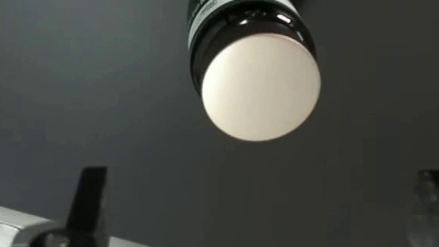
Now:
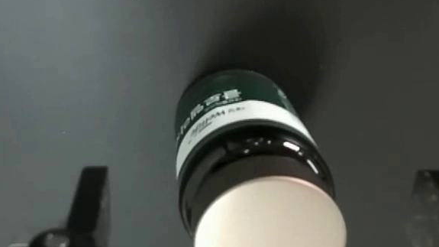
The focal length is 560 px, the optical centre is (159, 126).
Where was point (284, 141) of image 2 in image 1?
[277, 14]
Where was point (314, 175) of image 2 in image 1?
[300, 40]
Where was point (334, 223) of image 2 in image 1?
[311, 71]
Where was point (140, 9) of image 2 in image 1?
out of view
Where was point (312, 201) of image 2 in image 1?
[294, 52]
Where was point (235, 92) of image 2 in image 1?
out of view
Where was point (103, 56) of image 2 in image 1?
out of view
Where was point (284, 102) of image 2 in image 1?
out of view
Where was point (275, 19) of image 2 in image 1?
out of view
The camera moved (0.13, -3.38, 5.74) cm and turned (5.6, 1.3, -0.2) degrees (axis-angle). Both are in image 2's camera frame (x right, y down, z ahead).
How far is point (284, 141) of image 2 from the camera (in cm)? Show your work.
Same point in image 1: (277, 14)
Lens distortion: small
With the camera's turn undone = (277, 14) rotated by (-5.6, -1.3, 0.2) degrees = (262, 71)
Shift in y = 71 − 141 = -70 px
Pixels from centre = 71 − 126 = -55 px
Depth = (focal length × move down − pixels from centre × move ahead) / shift = (560 × (-3.38) − (-55) × 5.74) / (-70) = (-1892.8 − (-315.7)) / (-70) = -1577.1 / (-70) = 22.5 cm
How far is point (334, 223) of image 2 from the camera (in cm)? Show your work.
Same point in image 1: (311, 71)
Lens distortion: small
With the camera's turn undone = (311, 71) rotated by (-5.6, -1.3, 0.2) degrees = (297, 127)
Shift in y = 127 − 223 = -96 px
Pixels from centre = 127 − 126 = 1 px
Depth = (focal length × move down − pixels from centre × move ahead) / shift = (560 × (-3.38) − 1 × 5.74) / (-96) = (-1892.8 − 5.74) / (-96) = -1898.54 / (-96) = 19.8 cm
